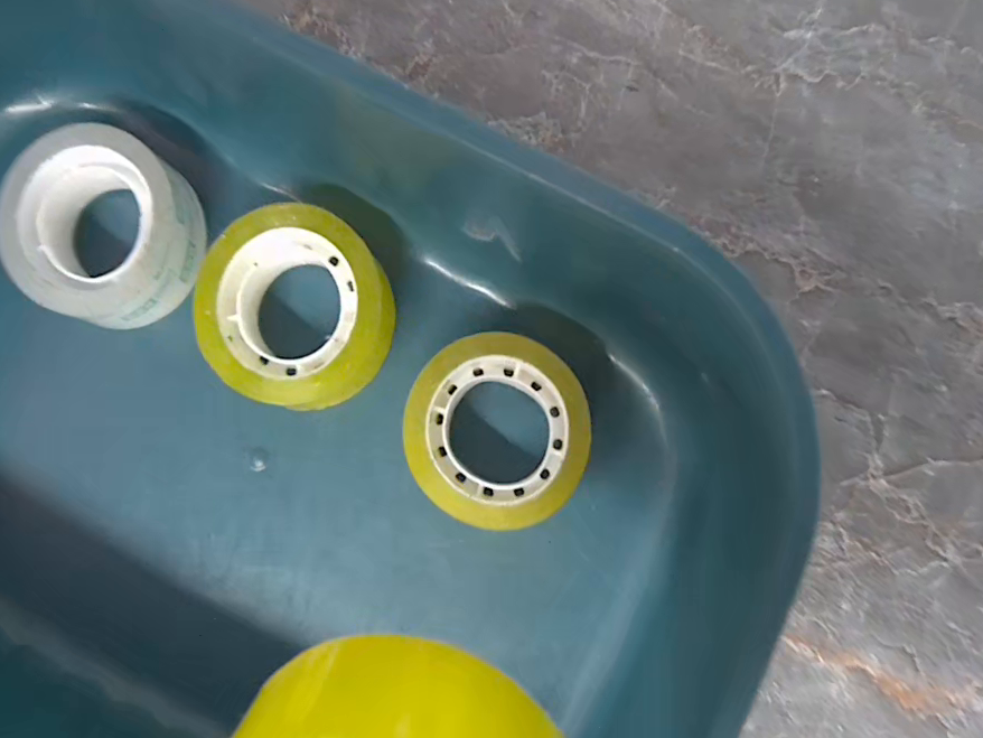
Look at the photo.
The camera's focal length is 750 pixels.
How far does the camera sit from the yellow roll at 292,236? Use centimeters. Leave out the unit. 19.3
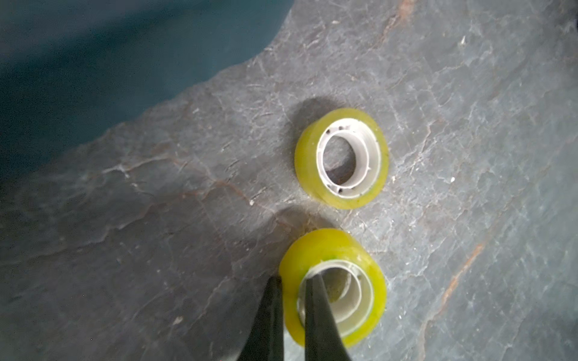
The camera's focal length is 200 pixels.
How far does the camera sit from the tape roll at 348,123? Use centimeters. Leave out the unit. 9.8
